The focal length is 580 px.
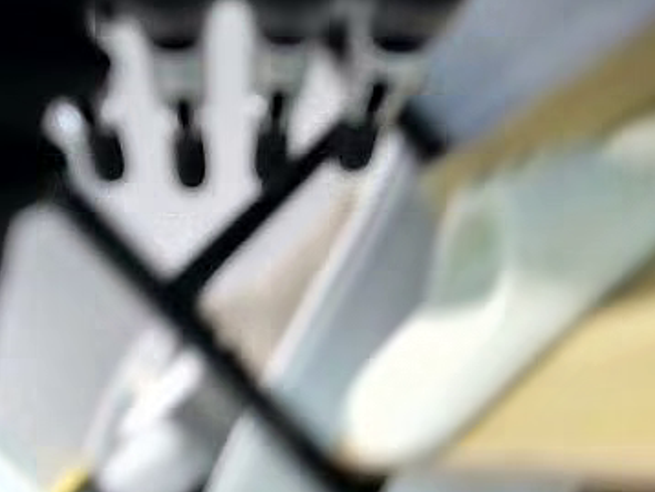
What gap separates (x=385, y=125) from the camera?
0.162 metres

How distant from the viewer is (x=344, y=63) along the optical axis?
0.159m

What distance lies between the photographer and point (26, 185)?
70 mm

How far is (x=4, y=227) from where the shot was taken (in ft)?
0.294

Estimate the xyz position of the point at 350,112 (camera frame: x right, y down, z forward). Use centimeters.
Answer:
(0.5, -3.4, 15.0)

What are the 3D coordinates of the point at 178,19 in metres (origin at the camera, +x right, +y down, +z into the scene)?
(-0.034, -0.052, 0.131)

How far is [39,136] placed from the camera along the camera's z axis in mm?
71

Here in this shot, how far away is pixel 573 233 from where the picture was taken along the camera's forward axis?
11.95 inches

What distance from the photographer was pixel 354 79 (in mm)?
139

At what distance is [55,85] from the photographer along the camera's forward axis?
0.064m

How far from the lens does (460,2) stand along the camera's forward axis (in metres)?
0.112
